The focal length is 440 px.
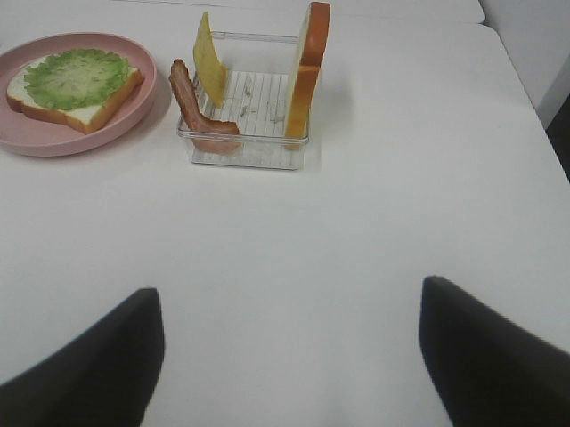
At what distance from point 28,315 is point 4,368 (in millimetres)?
43

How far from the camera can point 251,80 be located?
1.877 feet

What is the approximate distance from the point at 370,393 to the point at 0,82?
53.0 cm

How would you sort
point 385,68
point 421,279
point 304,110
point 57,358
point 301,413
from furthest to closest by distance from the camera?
1. point 385,68
2. point 304,110
3. point 421,279
4. point 301,413
5. point 57,358

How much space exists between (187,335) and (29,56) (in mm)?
424

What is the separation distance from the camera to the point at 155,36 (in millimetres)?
627

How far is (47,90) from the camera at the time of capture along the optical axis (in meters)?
0.503

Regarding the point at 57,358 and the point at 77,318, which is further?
the point at 77,318

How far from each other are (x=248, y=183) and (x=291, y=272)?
0.114 metres

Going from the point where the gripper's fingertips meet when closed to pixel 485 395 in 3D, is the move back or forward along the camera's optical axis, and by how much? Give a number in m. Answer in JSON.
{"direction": "back", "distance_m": 0.032}

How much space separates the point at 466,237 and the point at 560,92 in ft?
0.813

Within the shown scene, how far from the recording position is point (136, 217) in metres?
0.429

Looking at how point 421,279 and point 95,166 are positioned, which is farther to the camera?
point 95,166

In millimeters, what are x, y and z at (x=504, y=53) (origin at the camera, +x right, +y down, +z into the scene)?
(307, -200, 628)

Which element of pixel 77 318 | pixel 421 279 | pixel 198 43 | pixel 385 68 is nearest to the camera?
pixel 77 318

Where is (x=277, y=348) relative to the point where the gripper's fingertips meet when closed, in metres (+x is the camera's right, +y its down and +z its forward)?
(-0.006, 0.088, 0.231)

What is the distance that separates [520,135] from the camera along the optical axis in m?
0.521

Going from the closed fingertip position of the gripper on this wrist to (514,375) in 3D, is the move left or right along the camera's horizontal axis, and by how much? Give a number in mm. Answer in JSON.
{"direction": "right", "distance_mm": 39}

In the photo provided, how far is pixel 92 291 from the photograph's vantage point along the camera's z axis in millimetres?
378

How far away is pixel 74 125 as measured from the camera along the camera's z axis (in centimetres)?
49.1

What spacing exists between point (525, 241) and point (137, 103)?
438 millimetres

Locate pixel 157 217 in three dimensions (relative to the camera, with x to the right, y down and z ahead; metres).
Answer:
(-0.123, 0.020, 0.430)

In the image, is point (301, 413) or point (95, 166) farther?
point (95, 166)

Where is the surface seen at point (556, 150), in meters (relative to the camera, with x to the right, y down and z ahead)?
(0.345, -0.059, 0.571)

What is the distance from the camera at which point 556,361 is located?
7.7 centimetres

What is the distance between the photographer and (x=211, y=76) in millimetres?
527

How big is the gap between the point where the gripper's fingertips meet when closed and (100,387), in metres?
0.051
